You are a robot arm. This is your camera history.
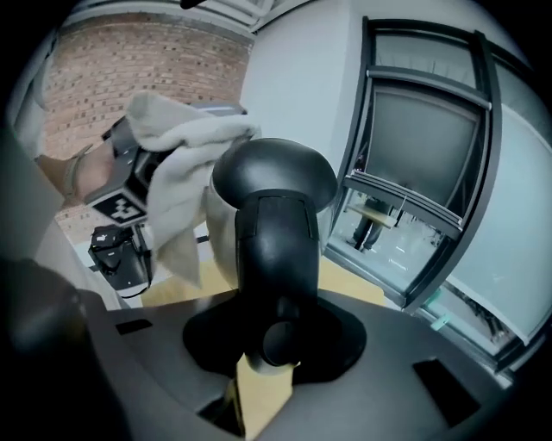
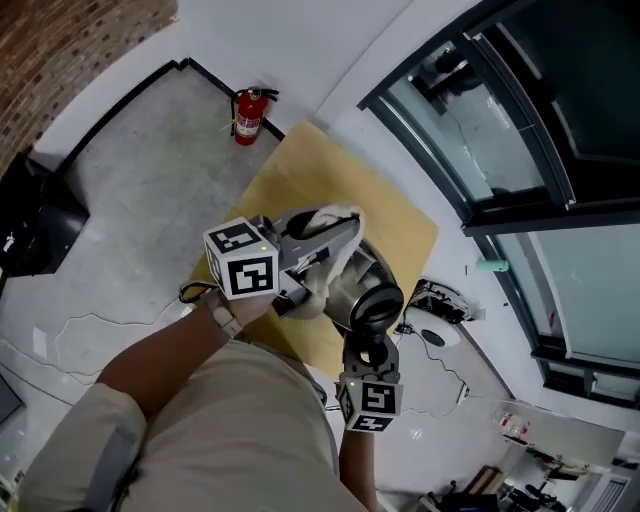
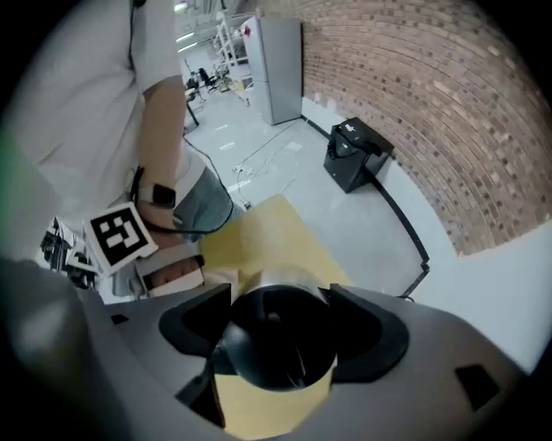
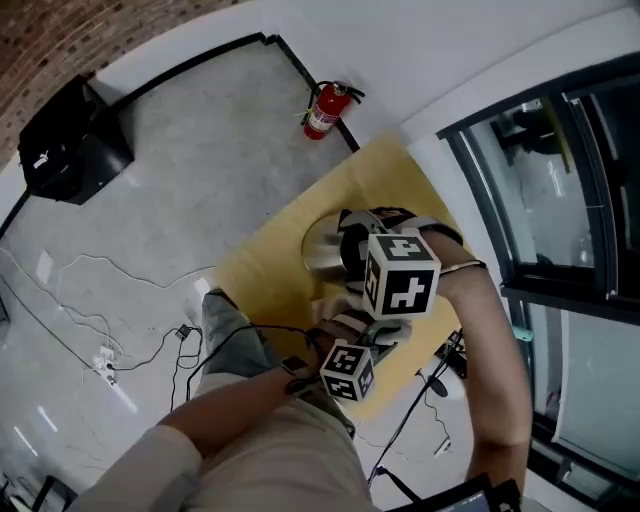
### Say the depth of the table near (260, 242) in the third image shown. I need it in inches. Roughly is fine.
about 13 inches

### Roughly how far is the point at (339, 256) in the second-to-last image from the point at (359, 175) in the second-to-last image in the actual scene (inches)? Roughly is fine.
about 28 inches

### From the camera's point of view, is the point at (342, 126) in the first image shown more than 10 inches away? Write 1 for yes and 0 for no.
1

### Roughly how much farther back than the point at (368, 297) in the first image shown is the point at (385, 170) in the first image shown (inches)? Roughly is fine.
about 17 inches

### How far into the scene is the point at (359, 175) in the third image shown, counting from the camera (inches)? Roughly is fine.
about 38 inches

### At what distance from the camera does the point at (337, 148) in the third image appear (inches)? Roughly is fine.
about 39 inches

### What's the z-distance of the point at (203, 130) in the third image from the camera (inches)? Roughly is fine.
about 81 inches

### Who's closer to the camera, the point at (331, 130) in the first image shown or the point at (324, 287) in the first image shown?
the point at (324, 287) in the first image shown

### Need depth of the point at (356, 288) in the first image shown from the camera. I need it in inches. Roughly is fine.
about 16 inches

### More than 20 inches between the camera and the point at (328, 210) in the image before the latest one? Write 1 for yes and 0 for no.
1

